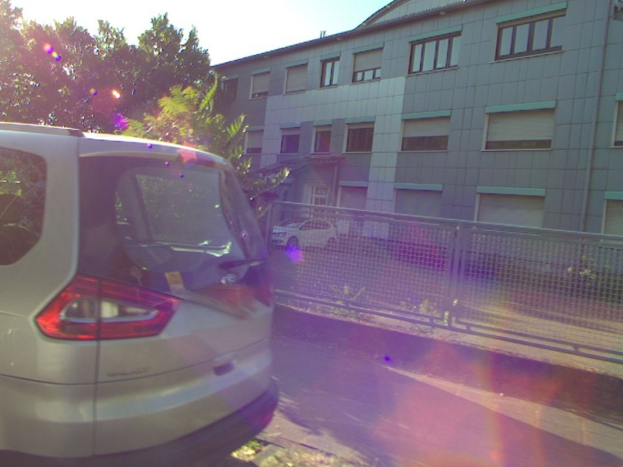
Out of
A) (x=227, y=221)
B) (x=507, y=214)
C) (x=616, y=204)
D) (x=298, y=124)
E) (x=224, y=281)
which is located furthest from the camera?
(x=298, y=124)

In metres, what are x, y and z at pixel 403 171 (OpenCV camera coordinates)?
(3.98, -2.70, 27.37)

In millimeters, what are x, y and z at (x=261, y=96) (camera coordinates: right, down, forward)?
(-3418, -8794, 38889)

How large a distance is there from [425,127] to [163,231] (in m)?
25.5

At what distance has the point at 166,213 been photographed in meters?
2.38

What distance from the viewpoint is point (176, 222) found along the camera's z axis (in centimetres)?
239

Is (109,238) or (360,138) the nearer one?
(109,238)

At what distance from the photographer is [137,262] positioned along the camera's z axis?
217 cm

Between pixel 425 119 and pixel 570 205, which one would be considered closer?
pixel 570 205

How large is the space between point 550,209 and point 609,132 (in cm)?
304

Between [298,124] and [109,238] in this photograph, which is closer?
[109,238]

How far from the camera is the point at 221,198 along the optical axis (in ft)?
10.6

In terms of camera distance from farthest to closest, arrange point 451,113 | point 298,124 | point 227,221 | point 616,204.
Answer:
point 298,124 > point 451,113 > point 616,204 > point 227,221

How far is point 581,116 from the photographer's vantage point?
71.7 feet

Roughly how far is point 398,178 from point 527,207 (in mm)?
5986

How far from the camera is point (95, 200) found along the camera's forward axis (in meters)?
2.14

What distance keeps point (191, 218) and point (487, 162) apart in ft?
76.0

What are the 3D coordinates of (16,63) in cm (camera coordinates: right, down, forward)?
(-1523, -845, 2809)

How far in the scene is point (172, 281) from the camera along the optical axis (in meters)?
3.45

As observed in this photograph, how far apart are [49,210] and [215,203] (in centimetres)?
80

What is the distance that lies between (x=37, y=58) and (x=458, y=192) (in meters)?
23.2

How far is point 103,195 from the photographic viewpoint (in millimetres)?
2228

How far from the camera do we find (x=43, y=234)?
204 centimetres
